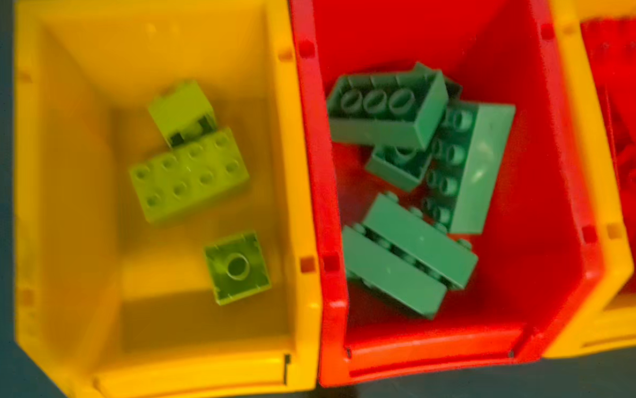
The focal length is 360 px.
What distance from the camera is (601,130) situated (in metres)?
0.18

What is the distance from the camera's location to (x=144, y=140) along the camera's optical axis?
224 mm

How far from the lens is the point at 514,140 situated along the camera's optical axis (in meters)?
0.20

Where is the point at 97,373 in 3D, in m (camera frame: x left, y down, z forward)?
(0.105, 0.078, 0.156)

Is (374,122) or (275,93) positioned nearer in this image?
(275,93)

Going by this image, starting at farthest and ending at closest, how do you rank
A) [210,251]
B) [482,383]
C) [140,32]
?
[482,383] → [210,251] → [140,32]

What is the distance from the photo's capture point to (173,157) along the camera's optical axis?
0.20m

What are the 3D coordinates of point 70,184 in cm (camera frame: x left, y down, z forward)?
(12.0, -0.6, 16.4)

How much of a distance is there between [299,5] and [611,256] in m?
0.17

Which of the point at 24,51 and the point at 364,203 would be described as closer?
the point at 24,51

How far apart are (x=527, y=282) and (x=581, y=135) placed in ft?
0.23

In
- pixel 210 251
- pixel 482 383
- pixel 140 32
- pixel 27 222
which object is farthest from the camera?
pixel 482 383

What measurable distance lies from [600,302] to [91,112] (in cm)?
26.9

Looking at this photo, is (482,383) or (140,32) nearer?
(140,32)

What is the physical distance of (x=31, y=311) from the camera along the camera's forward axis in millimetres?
130

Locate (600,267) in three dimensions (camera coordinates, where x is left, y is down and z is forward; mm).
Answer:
(-118, 28, 162)

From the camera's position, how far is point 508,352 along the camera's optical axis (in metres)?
0.19

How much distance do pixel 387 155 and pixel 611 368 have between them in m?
0.19

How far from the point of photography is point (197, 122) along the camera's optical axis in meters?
0.22

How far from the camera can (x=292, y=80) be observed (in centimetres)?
16.5

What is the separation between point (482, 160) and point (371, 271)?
0.08 meters

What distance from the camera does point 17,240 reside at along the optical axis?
0.437ft

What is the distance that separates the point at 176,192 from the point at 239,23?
0.299ft
